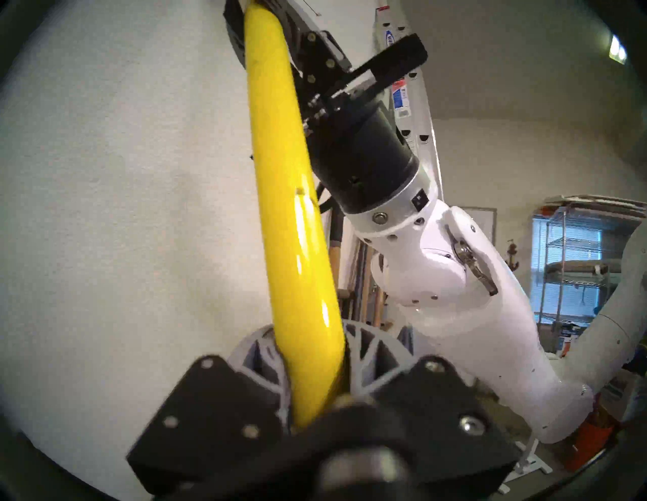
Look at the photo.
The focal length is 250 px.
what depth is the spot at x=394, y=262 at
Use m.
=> 0.206 m.
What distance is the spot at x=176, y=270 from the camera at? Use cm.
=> 30.5 cm.
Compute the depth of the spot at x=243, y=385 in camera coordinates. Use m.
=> 0.068 m.
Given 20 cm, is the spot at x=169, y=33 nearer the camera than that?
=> No.
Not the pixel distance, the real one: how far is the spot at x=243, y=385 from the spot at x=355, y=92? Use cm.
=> 16.4 cm.
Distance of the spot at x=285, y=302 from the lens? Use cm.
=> 8.8 cm.
